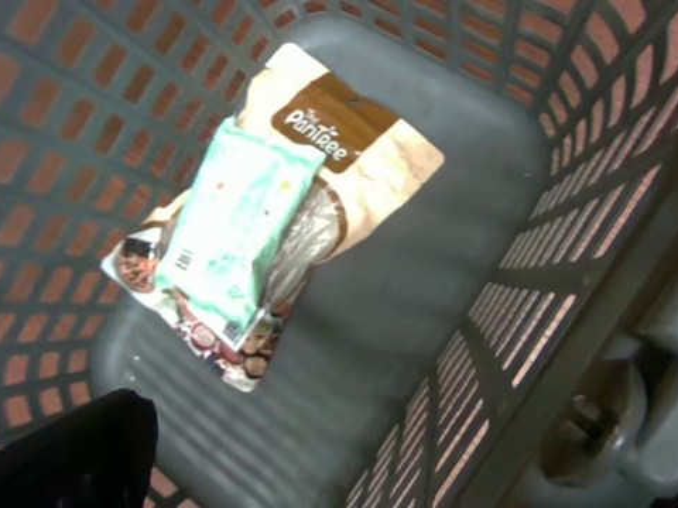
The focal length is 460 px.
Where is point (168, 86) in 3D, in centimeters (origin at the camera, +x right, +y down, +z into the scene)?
(-10.3, -10.2, 28.6)

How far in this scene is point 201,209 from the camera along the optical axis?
30.2 cm

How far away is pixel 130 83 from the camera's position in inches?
10.51

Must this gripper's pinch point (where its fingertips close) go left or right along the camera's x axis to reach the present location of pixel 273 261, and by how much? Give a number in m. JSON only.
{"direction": "left", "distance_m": 0.047}

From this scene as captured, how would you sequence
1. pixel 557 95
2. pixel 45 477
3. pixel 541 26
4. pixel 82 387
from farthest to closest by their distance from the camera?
1. pixel 82 387
2. pixel 557 95
3. pixel 541 26
4. pixel 45 477

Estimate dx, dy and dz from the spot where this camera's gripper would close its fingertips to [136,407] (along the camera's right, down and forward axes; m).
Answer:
(-0.047, -0.003, 0.001)

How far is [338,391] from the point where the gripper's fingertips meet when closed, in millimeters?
242

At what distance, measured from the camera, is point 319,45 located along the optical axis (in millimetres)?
338

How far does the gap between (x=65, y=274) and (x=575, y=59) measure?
0.330 meters

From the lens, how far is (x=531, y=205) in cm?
29.3

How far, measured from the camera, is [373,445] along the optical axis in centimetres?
31.8

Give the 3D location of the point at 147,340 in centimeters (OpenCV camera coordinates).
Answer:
(-14.9, 6.8, 36.8)

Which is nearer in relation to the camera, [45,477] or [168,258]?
[45,477]

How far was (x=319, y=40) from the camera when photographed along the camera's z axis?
0.338 m

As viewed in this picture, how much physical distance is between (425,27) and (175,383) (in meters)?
0.313

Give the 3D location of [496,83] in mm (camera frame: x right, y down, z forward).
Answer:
(104, -112, 295)

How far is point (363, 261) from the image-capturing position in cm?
32.7

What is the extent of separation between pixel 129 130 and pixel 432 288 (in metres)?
0.215

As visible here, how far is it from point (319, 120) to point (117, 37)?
12.6 cm

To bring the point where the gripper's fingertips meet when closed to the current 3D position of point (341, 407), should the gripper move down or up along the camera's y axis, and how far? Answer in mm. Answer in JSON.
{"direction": "down", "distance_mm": 75}

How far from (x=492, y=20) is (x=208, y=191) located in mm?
197

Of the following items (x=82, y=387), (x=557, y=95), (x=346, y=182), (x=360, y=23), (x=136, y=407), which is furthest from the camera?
(x=82, y=387)

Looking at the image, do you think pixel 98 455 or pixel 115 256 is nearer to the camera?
pixel 98 455

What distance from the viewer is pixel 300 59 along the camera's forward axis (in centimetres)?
33.6

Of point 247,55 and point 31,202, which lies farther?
point 247,55

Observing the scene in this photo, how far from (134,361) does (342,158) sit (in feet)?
0.751

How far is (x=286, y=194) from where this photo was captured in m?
0.291
